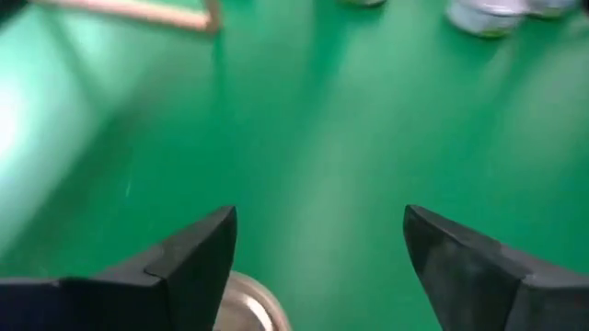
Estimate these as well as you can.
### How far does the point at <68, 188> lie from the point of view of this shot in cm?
23.0 centimeters

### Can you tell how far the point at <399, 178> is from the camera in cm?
25.4 centimeters

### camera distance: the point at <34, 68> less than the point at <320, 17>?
yes

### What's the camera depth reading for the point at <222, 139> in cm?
26.4 centimeters

